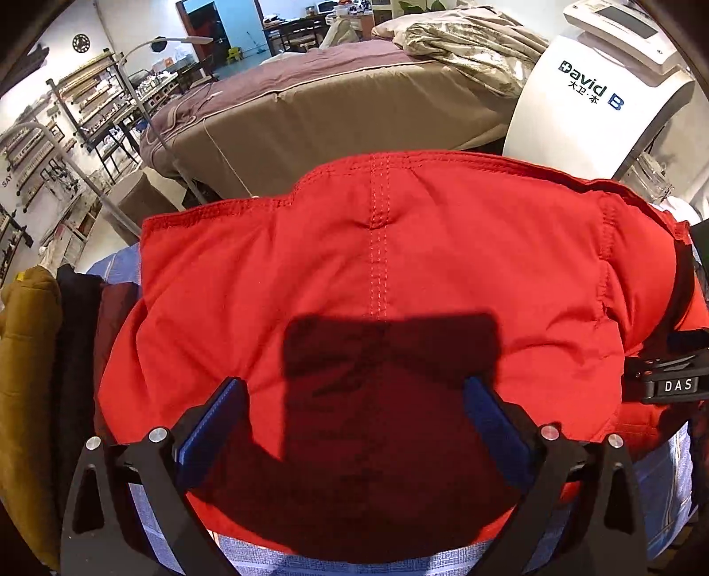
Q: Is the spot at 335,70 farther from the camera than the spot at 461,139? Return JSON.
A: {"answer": false}
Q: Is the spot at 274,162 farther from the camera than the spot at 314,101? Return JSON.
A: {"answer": true}
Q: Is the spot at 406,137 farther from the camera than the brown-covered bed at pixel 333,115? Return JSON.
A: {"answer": true}
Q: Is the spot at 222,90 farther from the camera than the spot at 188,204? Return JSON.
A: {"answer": false}
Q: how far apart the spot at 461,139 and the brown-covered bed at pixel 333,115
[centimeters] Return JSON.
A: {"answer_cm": 59.1}
